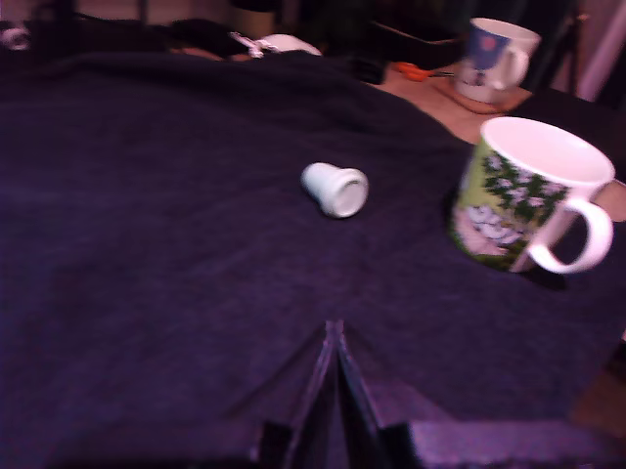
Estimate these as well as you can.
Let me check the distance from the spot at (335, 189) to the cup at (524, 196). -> 11.7 cm.
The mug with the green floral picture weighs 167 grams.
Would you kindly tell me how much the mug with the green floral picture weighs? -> The mug with the green floral picture weighs 167 grams.
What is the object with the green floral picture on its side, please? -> A mug
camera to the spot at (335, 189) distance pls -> 30.0 cm.
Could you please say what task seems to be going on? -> Perhaps reaching for the small white object
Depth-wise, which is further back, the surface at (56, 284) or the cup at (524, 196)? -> The cup at (524, 196).
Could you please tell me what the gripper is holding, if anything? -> Nothing; it's empty
